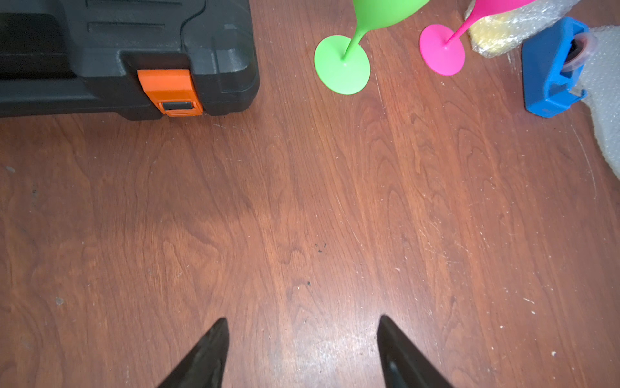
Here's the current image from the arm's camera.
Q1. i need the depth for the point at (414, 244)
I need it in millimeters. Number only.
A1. 262

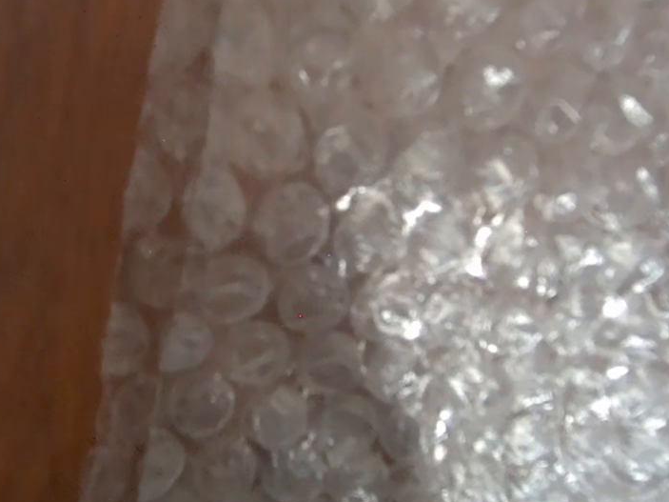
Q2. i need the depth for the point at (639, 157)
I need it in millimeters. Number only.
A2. 97

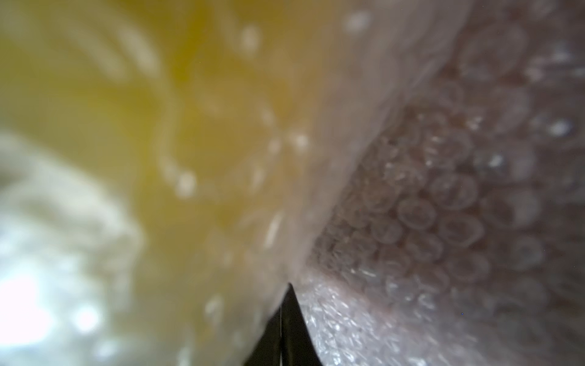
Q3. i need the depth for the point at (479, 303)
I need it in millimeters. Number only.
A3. 62

